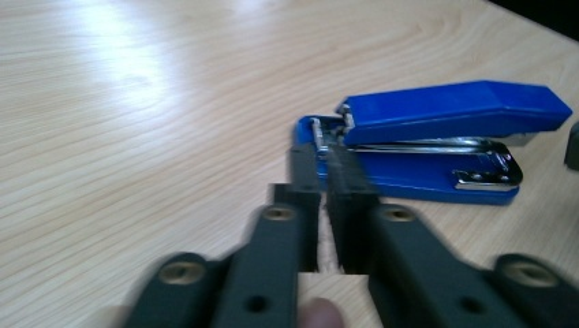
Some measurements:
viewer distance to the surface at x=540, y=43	14 inches
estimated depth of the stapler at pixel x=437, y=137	6 inches
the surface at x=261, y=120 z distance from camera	7 inches
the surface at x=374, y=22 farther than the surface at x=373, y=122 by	7 inches
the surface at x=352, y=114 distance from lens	6 inches
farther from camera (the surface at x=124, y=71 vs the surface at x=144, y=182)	the surface at x=124, y=71
